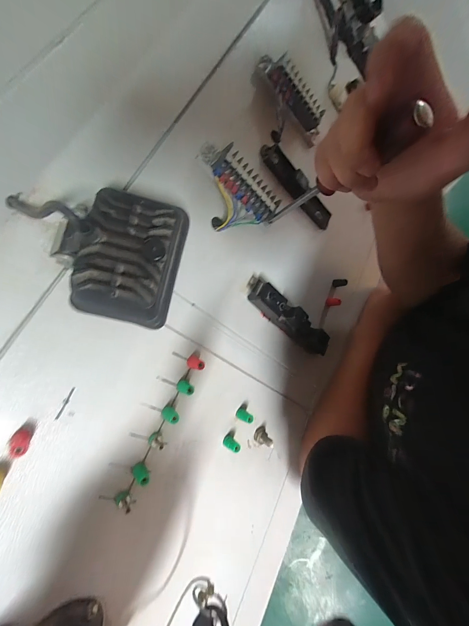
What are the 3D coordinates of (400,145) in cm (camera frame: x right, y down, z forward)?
(10.9, -11.0, 17.6)

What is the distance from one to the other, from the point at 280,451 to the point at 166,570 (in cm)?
18.0

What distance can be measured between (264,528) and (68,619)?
0.22 metres

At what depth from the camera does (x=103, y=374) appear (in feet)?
0.80

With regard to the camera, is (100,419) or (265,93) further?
(265,93)

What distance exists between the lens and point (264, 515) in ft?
1.16

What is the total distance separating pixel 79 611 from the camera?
0.754 ft

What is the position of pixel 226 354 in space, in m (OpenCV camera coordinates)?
(-0.010, 0.050, 0.320)

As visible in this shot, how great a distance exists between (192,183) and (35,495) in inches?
12.49

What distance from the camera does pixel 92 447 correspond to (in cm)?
23.6

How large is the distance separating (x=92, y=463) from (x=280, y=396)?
0.751 ft

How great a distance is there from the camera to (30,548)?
214 mm

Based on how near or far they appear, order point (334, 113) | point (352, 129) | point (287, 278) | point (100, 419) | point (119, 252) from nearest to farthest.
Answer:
point (352, 129) < point (119, 252) < point (100, 419) < point (287, 278) < point (334, 113)

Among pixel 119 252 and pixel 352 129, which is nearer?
pixel 352 129

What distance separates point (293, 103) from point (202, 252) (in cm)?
23.0

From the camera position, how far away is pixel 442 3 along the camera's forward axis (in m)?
0.51

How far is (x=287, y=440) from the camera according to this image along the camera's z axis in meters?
0.37

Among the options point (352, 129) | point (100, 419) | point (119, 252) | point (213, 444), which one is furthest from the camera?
point (213, 444)

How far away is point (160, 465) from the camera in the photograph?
0.27m

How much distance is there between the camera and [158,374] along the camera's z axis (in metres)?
0.27

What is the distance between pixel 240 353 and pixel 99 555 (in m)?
0.23

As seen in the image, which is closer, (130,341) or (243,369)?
(130,341)

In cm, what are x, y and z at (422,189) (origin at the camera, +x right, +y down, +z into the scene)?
(14.2, -9.3, 20.3)
